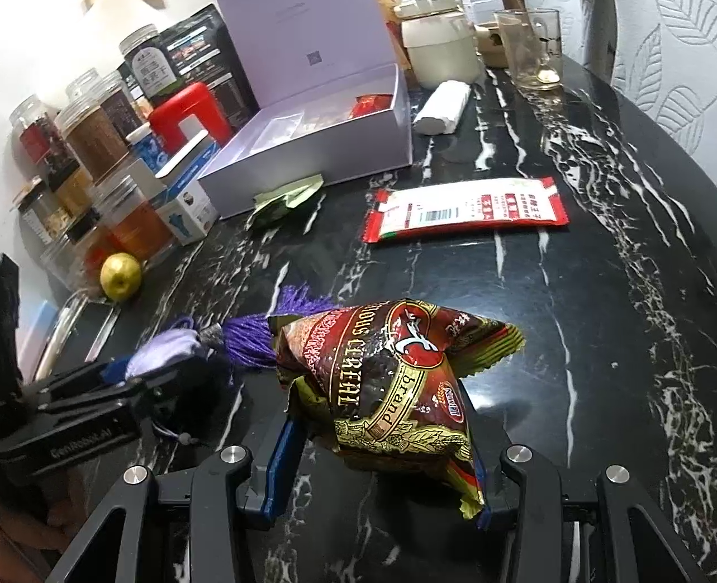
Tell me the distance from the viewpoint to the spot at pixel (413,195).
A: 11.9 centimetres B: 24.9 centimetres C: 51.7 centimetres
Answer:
B
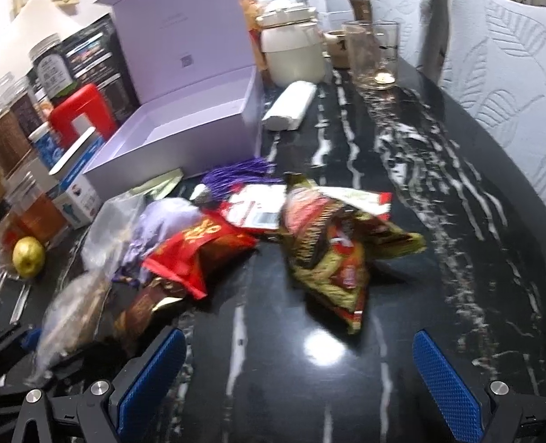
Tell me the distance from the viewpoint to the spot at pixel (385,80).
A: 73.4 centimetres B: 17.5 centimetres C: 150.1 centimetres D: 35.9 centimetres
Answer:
D
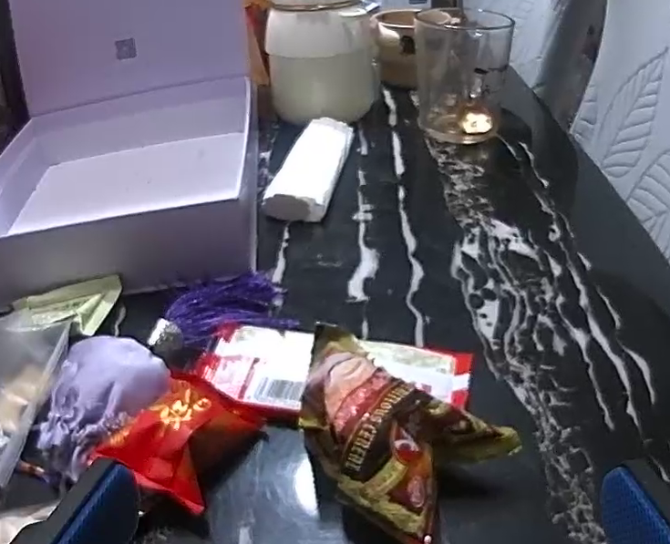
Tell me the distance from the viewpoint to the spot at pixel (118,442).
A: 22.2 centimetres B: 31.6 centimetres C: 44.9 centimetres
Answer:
A
